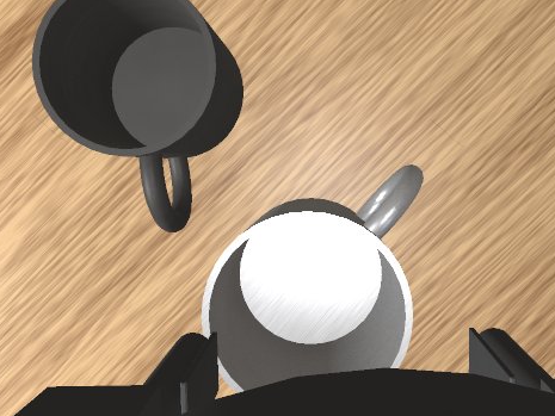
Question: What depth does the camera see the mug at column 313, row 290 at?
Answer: It's roughly 34.5 centimetres from the lens.

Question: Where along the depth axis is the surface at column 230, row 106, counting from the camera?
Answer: It's 30.9 centimetres away.

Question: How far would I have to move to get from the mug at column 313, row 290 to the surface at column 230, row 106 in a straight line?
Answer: It comes to 11.3 centimetres.

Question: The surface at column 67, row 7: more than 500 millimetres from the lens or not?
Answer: No.

